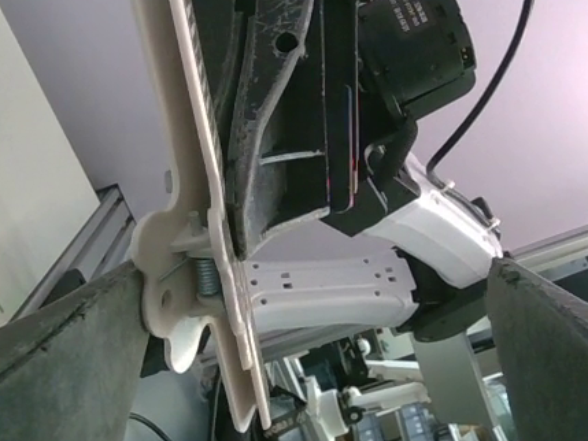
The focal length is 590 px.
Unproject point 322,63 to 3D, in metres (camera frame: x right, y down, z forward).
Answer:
(0.011, -0.059, 0.220)

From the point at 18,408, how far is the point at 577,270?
1.040 m

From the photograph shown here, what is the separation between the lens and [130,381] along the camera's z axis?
134 mm

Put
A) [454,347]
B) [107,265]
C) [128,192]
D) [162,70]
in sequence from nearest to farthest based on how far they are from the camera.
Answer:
[162,70] → [454,347] → [107,265] → [128,192]

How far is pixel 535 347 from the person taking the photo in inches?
4.39

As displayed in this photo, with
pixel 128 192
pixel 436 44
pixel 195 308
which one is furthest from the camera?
pixel 128 192

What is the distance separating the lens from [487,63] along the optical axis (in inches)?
28.84

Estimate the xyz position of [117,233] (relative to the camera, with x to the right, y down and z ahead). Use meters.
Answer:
(-0.217, 0.015, 0.739)

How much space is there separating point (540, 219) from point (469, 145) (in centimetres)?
16.1

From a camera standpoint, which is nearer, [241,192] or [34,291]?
[241,192]

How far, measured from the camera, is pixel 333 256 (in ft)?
2.698

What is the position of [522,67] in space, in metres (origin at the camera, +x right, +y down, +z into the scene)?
(0.294, -0.196, 0.733)

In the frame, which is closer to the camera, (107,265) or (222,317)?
(222,317)

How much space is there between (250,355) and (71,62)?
636 millimetres

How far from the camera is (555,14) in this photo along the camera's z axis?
2.313 feet

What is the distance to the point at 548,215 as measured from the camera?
82.1cm

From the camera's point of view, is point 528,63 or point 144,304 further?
point 528,63

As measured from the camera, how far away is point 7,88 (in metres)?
0.600

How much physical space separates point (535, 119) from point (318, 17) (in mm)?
632

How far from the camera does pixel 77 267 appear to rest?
618mm

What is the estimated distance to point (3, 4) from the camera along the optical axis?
0.682 metres

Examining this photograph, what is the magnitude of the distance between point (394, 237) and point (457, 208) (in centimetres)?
6.3

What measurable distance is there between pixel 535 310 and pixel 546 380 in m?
0.013
